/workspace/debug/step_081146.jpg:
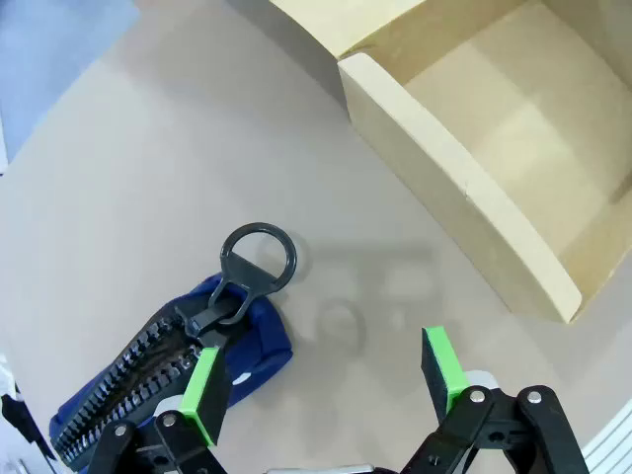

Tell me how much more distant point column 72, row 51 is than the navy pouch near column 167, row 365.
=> 16.8 cm
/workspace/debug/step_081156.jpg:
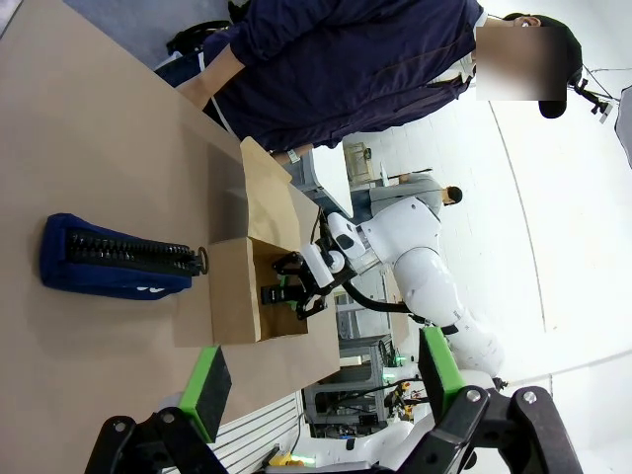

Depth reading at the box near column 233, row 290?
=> 59.2 cm
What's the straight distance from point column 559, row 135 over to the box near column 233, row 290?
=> 481.0 cm
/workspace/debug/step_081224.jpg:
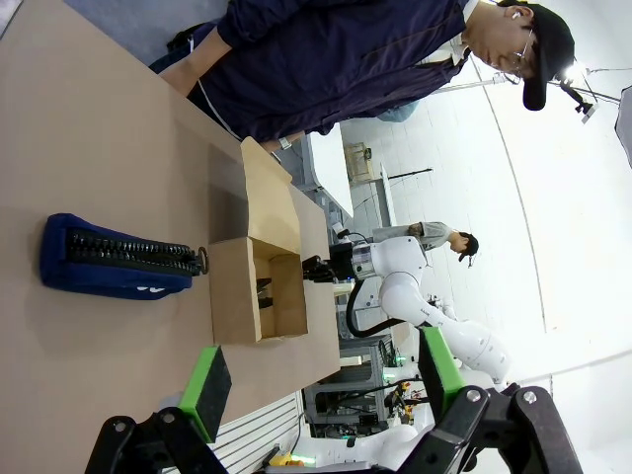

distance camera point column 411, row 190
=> 446.8 cm
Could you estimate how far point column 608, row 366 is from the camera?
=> 304.1 cm
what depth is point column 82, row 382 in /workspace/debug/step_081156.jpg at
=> 32.6 cm
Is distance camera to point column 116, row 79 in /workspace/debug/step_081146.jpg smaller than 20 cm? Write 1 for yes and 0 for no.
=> 0
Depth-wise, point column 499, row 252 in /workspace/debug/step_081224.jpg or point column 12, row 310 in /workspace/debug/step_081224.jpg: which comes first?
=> point column 12, row 310 in /workspace/debug/step_081224.jpg
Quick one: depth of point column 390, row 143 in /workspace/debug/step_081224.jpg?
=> 471.1 cm
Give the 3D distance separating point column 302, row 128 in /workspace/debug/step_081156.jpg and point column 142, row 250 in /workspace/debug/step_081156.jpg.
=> 61.8 cm
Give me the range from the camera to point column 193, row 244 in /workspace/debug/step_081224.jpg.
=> 58.4 cm
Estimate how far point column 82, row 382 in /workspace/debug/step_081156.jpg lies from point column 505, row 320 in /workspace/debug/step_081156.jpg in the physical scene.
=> 434.8 cm
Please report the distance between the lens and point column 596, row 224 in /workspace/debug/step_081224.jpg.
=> 340.6 cm
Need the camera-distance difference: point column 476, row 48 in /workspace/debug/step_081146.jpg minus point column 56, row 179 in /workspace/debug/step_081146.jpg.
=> -5.5 cm
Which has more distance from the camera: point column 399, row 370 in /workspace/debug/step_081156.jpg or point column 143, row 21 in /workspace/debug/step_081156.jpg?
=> point column 399, row 370 in /workspace/debug/step_081156.jpg
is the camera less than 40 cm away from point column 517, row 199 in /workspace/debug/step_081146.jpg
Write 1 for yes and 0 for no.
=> 1
